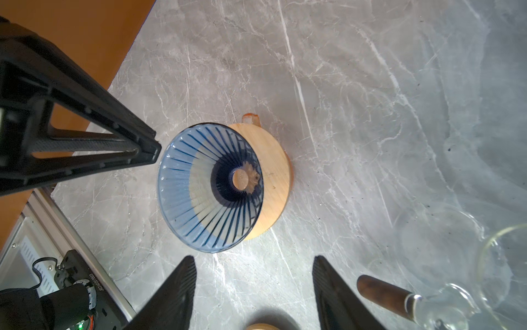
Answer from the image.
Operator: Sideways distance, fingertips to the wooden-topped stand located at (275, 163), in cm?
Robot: It's 2.1 centimetres right.
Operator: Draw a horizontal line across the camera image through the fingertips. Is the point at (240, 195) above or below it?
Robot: The point at (240, 195) appears above the fingertips in the camera image.
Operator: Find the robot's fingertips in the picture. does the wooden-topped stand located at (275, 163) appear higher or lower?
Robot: In the picture, the wooden-topped stand located at (275, 163) appears higher than the robot's fingertips.
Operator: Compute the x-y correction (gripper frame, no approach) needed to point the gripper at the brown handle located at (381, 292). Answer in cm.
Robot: It's 12.2 centimetres right and 10.0 centimetres down.
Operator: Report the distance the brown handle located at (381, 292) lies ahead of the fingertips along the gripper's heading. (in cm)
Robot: 4.3 centimetres more.
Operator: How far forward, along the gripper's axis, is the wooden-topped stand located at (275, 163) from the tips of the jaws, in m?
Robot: That'd be 0.108 metres.
